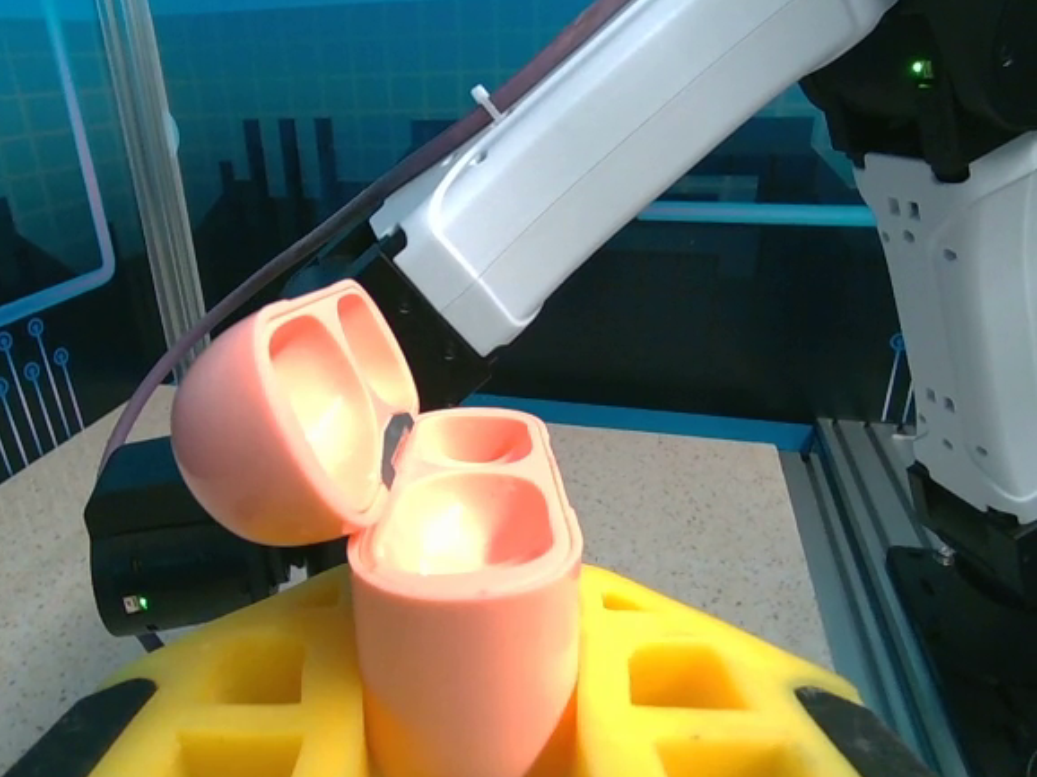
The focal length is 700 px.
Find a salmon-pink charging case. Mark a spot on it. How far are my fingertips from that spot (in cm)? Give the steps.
Where the fingertips would meet: at (472, 610), depth: about 9.3 cm
Salmon-pink charging case: at (266, 453), depth: about 6.0 cm
Ahead = object depth - fingertip depth = 6.0 - 9.3 = -3.3 cm
Right of the fingertips: about -1.8 cm
Down from the fingertips: about -2.6 cm
Straight-line distance = sqrt(ahead^2 + right^2 + down^2) = sqrt((-3.3)^2 + (-1.8)^2 + (-2.6)^2) = 4.6 cm
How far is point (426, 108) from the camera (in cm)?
69.8
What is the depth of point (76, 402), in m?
0.73
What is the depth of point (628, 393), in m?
0.75
